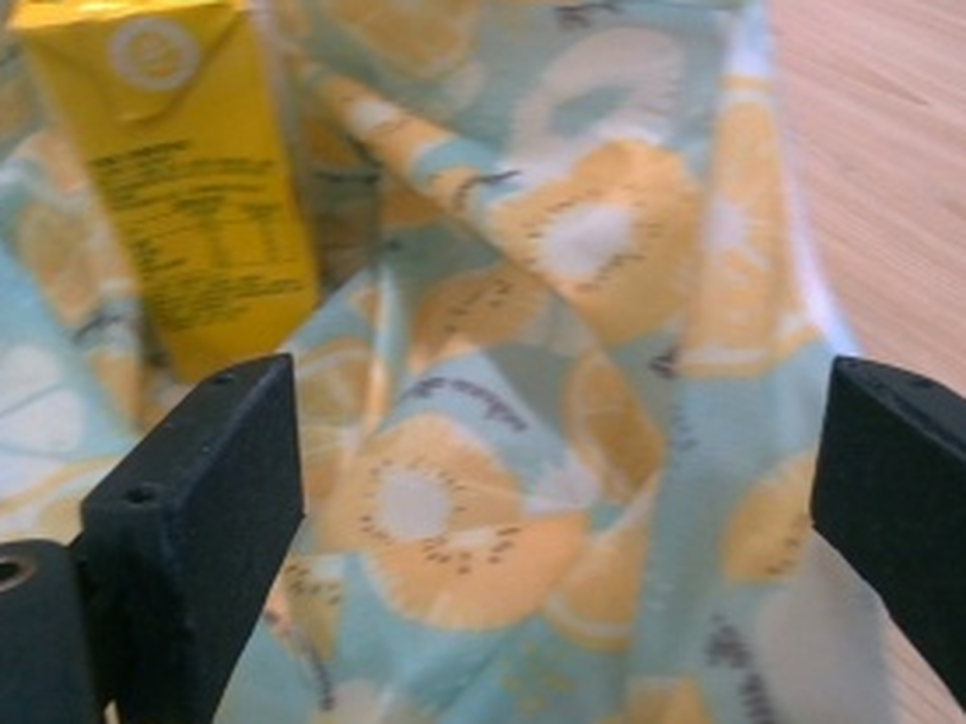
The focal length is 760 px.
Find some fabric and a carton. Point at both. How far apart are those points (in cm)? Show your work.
Fabric: pixel (540, 459), depth ≈ 19.1 cm
Carton: pixel (173, 145), depth ≈ 16.6 cm
Gap across the image ≈ 10.9 cm
Depth gap = 19.1 - 16.6 = 2.5 cm
Straight-line distance = sqrt(gap across the image^2 + depth gap^2) = sqrt(10.9^2 + 2.5^2) = 11.2 cm
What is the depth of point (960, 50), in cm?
33.8
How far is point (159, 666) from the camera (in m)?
0.066
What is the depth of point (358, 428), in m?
0.199
